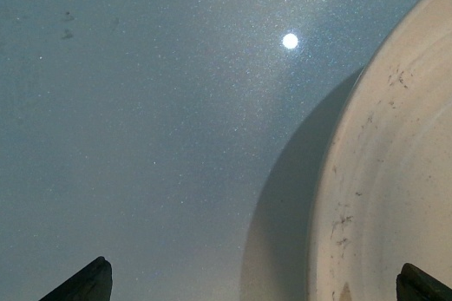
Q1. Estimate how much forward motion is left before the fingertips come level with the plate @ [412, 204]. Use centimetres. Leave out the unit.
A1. 3.3

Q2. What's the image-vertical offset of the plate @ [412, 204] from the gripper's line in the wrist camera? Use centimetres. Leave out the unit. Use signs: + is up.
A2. +0.3

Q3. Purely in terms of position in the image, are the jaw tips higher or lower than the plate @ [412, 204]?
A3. Lower

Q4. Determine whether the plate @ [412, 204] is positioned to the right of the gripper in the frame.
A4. Yes

